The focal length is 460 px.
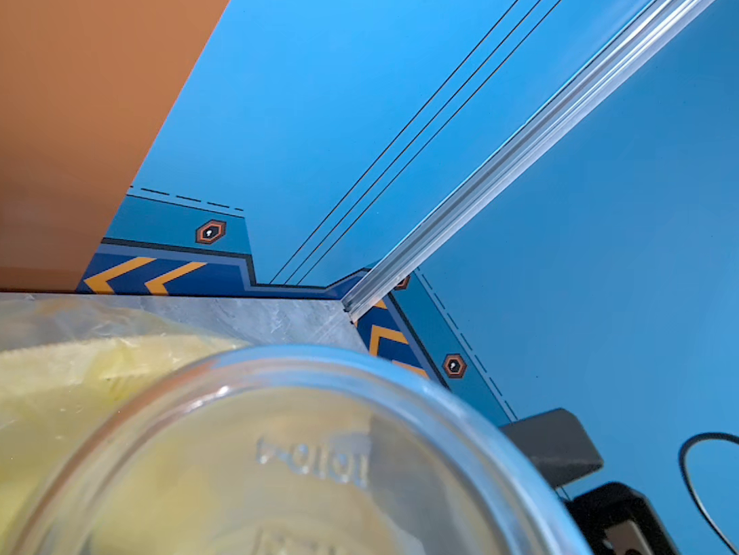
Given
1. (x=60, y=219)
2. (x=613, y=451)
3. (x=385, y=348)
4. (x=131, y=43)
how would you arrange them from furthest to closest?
1. (x=385, y=348)
2. (x=613, y=451)
3. (x=60, y=219)
4. (x=131, y=43)

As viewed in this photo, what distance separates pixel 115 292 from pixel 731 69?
0.876 m

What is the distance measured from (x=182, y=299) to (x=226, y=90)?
0.973 feet

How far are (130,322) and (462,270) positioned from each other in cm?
77.3

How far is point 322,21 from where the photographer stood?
0.441m

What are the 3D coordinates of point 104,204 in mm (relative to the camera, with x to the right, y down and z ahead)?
(-283, -73, 448)

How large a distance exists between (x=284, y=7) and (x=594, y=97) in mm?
561

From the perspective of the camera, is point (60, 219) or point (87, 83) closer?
point (87, 83)

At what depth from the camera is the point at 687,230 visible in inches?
28.76

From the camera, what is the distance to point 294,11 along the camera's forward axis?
0.416 metres

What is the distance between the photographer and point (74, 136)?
0.378 metres

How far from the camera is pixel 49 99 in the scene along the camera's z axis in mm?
343

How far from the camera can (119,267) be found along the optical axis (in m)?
0.529

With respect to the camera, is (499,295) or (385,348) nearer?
(499,295)

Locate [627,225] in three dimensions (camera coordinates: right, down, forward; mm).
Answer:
(378, -71, 767)

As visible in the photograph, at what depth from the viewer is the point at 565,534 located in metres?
0.086

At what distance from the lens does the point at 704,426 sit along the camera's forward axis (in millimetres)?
708

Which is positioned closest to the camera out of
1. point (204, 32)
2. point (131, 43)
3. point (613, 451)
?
point (131, 43)

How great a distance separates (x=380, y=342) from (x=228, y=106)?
24.26 inches

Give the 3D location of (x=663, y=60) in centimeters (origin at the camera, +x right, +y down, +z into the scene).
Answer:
(41.3, -29.2, 75.5)

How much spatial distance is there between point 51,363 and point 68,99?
0.985 feet

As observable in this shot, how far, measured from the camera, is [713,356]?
2.321 feet

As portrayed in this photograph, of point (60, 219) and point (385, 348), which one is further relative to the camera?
point (385, 348)
